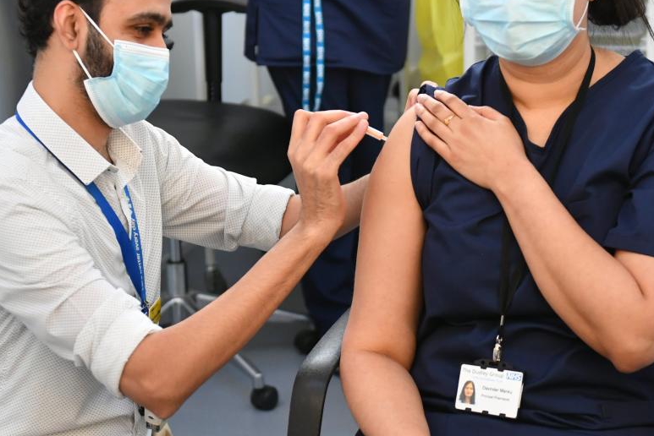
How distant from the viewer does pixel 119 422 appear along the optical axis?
1.67 m

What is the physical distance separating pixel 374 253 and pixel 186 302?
1.62 m

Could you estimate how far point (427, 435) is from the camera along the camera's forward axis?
1.47 m

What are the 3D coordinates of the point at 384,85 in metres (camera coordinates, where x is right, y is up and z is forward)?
(0.15, 0.34, 3.00)

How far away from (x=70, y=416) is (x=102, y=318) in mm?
196

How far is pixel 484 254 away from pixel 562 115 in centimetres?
22

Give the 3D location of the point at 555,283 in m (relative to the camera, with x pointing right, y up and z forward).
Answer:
(0.28, -0.08, 1.42)

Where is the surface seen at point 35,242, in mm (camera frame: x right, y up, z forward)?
(-369, -30, 1501)

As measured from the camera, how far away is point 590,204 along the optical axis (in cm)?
148

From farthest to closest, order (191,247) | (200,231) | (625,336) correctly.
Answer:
(191,247) → (200,231) → (625,336)

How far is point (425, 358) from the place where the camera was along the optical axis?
1.56 meters

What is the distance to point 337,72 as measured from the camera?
288 centimetres

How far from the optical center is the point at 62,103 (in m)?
1.62

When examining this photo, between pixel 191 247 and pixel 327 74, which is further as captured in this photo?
pixel 191 247

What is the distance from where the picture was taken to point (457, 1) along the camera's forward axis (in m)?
1.73

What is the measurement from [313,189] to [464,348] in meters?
0.29

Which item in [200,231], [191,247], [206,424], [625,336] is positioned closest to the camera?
[625,336]

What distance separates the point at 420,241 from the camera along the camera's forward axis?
1588 mm

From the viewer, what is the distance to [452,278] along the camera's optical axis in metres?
1.52

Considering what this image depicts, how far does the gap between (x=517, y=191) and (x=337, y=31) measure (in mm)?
1464

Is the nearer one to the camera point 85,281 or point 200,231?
point 85,281

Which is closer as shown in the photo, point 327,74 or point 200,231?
point 200,231

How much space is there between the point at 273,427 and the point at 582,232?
1466mm
